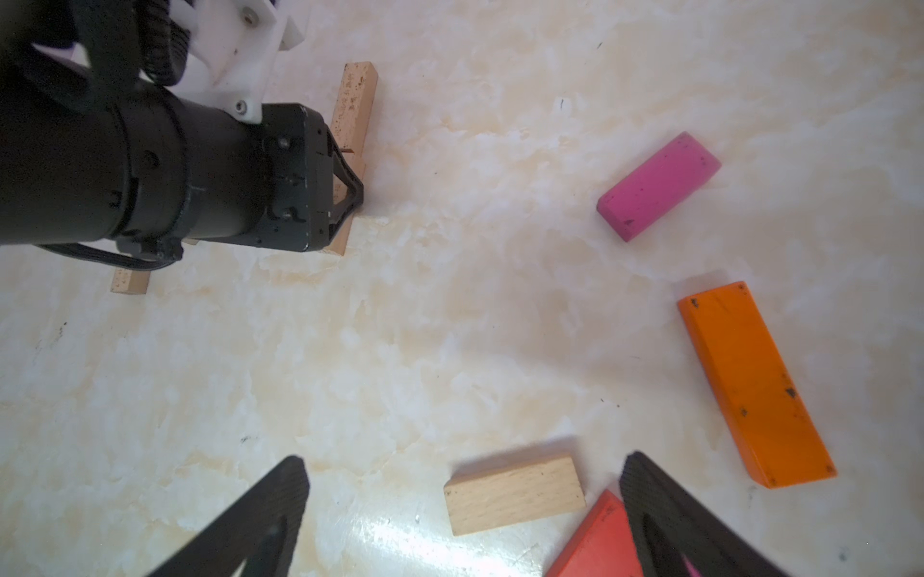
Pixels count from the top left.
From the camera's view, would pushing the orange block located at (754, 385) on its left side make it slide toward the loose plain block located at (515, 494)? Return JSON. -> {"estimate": "no"}
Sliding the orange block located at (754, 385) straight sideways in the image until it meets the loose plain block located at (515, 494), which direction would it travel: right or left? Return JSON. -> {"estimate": "left"}
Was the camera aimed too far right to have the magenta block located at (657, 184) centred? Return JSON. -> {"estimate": "no"}
